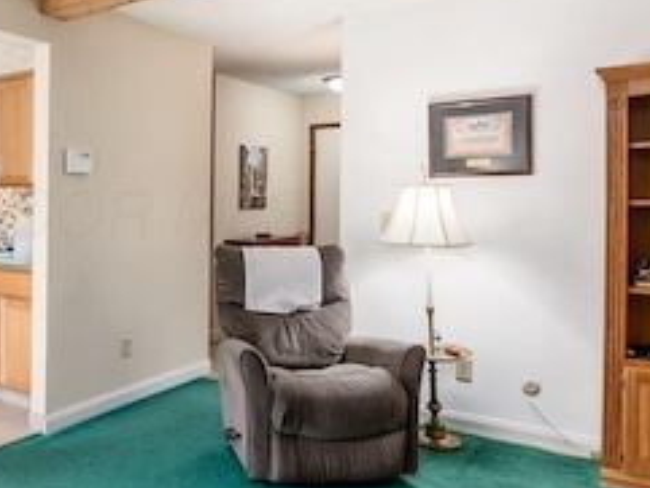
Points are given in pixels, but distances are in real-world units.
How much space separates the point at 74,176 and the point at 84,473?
162 centimetres

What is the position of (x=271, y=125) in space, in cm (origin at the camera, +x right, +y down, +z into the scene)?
(-57, -114, 653)

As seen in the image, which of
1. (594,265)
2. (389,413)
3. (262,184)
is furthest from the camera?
(262,184)

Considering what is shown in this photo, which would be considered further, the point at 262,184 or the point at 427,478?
the point at 262,184

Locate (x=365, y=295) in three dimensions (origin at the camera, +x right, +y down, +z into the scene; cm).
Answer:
(18, 30, 436)

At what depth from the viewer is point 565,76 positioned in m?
3.91

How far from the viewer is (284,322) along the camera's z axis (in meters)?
3.57

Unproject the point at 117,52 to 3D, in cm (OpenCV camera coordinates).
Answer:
(-129, -119, 395)

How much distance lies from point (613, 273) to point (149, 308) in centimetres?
255

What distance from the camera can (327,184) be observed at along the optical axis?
695cm

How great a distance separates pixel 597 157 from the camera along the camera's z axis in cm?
387

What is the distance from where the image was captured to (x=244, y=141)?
20.1 feet

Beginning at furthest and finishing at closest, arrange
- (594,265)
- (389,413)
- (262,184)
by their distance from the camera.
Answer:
(262,184) > (594,265) > (389,413)

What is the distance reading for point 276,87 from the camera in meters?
6.58

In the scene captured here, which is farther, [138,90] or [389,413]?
[138,90]

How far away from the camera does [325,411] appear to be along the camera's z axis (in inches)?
121

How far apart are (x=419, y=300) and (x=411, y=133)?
972 mm

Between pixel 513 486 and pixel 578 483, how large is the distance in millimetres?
305

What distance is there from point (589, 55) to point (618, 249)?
105cm

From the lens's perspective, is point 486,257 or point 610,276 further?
point 486,257

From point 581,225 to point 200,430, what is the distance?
7.34 feet

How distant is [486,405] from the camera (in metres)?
4.14

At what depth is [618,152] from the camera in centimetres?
343
